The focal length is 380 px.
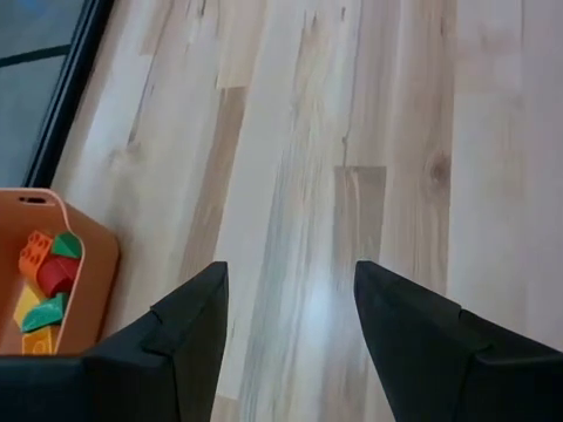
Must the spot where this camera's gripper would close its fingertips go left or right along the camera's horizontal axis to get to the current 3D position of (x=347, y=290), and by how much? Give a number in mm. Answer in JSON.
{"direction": "right", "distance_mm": 44}

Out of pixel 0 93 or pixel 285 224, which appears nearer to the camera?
pixel 285 224

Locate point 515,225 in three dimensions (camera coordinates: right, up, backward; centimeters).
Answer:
(15.0, -0.9, -25.3)

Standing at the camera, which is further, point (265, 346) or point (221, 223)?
point (221, 223)

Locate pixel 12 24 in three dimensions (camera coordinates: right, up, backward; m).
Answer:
(-1.737, 1.210, -2.322)

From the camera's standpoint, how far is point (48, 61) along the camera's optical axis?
80.45 inches

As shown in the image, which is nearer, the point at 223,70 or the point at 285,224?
the point at 285,224

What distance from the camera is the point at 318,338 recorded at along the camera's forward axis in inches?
10.55

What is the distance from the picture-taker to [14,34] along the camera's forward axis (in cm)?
227.3

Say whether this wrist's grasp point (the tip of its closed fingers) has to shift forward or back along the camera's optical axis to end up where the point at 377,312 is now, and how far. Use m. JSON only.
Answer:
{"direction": "back", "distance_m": 0.018}

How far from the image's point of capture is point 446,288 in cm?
25.3

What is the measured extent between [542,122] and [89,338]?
1.246 feet

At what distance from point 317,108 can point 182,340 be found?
0.964ft

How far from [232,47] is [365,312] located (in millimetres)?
355

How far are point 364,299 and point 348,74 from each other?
0.897 ft

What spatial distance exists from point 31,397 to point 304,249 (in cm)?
26.1

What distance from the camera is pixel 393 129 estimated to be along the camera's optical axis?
30.2 centimetres

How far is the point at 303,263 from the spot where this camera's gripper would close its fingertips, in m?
0.181

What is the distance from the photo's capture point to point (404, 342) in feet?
0.262

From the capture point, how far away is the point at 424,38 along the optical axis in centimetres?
32.0

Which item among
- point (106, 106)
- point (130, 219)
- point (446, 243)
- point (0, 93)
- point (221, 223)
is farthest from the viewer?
point (0, 93)

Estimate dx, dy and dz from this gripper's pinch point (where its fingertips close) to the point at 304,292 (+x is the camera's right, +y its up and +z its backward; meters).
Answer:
(0.014, -0.040, -0.172)

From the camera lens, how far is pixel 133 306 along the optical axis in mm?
324

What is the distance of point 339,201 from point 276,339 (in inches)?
4.49

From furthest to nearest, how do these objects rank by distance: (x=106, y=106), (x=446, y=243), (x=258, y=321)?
(x=106, y=106)
(x=258, y=321)
(x=446, y=243)

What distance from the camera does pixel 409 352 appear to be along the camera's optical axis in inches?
3.07

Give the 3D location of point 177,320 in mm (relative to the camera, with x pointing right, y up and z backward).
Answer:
(-19, -20, -68)
